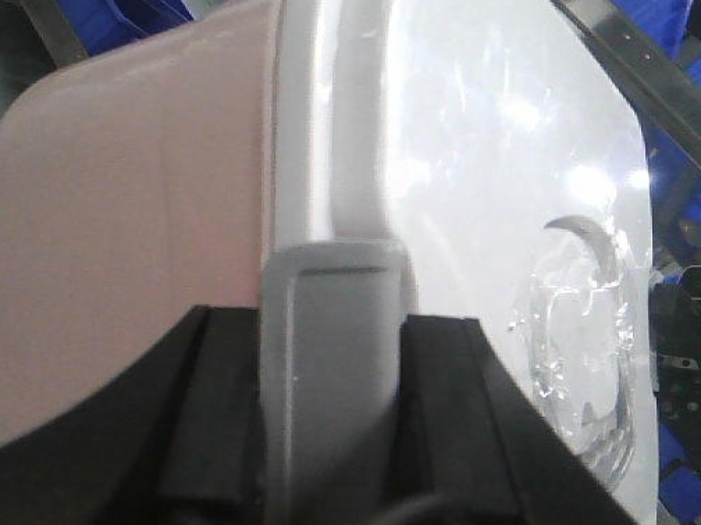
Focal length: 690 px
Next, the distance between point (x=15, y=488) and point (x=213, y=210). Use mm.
216
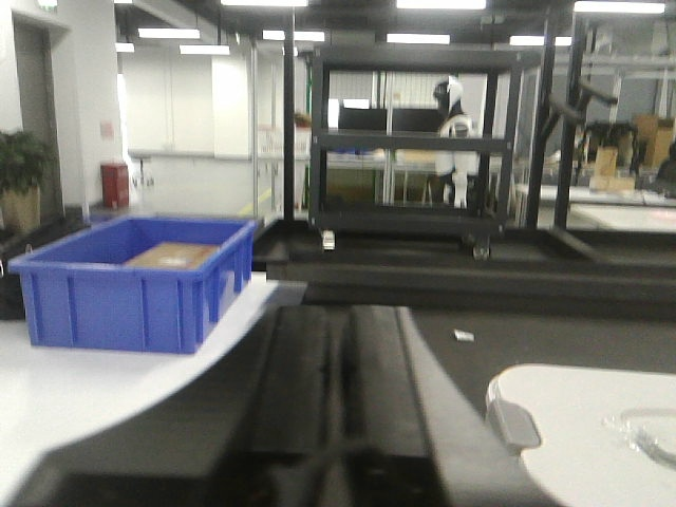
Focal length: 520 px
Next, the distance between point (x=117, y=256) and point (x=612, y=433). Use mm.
971
